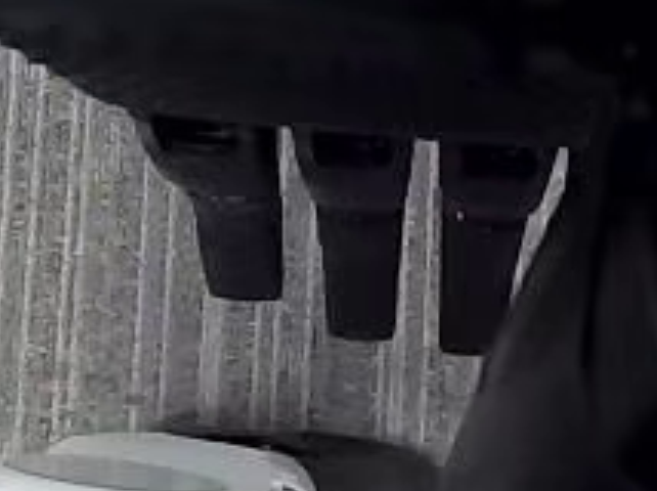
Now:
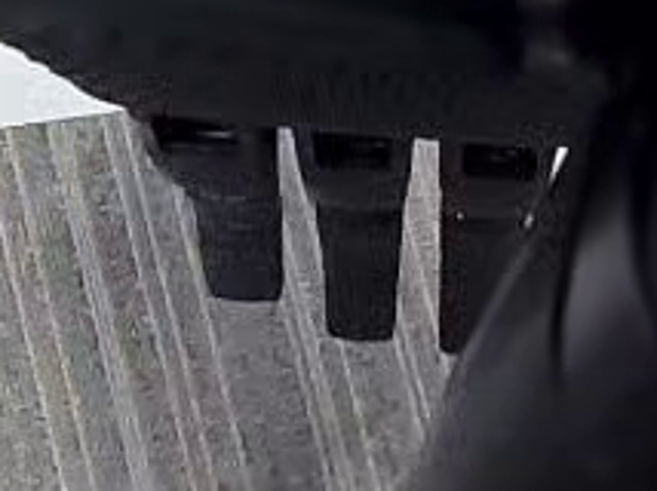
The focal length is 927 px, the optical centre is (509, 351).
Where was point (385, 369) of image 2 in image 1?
hidden
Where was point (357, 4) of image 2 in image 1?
on the gripper
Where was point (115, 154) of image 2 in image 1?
hidden
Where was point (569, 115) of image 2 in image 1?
on the gripper
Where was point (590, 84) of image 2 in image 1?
on the gripper
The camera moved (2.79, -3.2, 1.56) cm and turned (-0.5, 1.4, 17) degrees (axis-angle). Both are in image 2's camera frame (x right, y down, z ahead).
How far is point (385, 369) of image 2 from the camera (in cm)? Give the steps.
In image 1: hidden, so can't triangulate
Estimated depth ≈ 62.0 cm
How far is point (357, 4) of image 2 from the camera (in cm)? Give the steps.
In image 1: it moves with the camera, so can't triangulate
Estimated depth ≈ 5.6 cm
